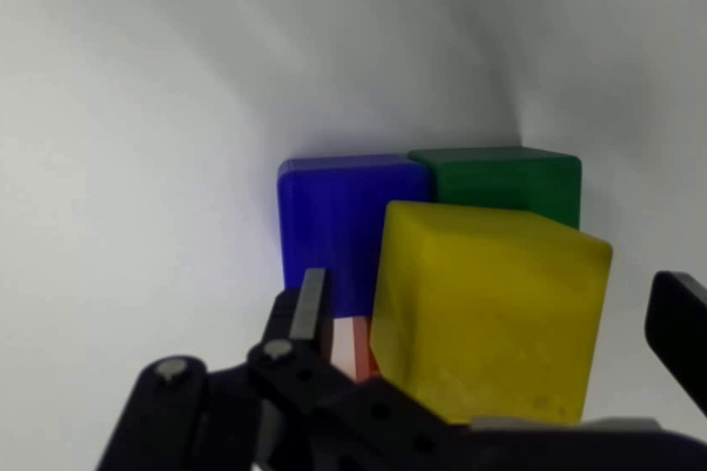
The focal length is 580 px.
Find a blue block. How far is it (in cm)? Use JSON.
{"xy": [336, 190], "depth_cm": 18.0}
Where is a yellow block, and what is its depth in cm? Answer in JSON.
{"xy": [491, 283], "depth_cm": 14.0}
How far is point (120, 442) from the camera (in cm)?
8.7
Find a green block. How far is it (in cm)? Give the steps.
Location: (503, 177)
Opposite edges: (424, 164), (580, 193)
Span in pixels = √((580 - 424)² + (193 - 164)²) = 159 px
Physical span ≈ 5.4 cm
Distance from the camera = focal length × physical span / span in pixels = 580 × 5.4 / 159 = 19.7 cm
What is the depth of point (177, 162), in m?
0.222
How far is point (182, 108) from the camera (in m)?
0.219
